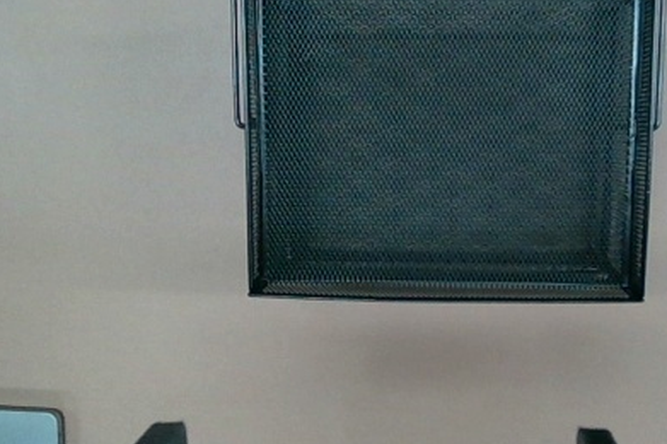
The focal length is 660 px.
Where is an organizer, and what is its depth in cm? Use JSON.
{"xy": [447, 60], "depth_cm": 53.8}
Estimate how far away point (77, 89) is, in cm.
55.1
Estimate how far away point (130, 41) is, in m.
0.55
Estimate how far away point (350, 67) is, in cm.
53.9
